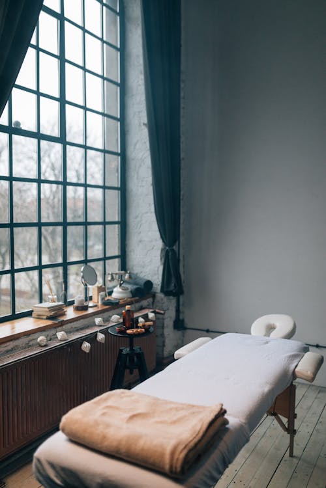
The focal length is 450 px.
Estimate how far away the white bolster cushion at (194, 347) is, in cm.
265.8
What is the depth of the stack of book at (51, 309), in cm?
304.5
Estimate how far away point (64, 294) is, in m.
3.377
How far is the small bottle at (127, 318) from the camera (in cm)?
301.0
